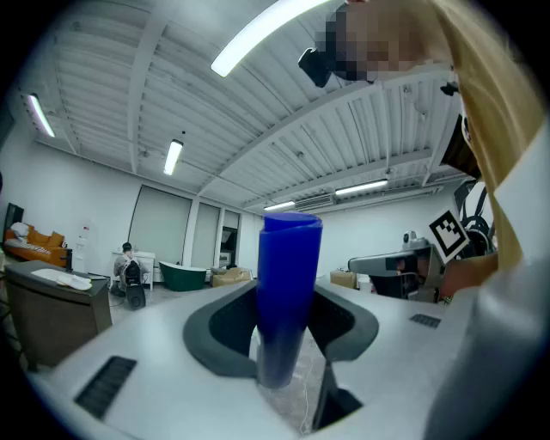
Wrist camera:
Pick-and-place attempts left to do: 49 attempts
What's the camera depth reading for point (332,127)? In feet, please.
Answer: 5.3 feet
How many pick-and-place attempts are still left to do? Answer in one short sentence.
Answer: There are 49 attempts left to do.
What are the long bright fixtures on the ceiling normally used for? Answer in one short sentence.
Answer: They are used to light up the room.
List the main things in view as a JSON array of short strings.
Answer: ["blue cylindrical object", "gripper jaws", "ceiling lights", "black-and-white square marker", "green tub-shaped object", "seated person", "person in a tan top", "dark cabinet", "orange-brown boxes"]
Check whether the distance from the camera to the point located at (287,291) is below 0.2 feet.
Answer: no
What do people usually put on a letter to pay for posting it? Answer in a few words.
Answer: A postage stamp
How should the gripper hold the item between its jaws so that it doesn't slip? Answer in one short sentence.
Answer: Grip it firmly but gently around the middle and keep it upright.
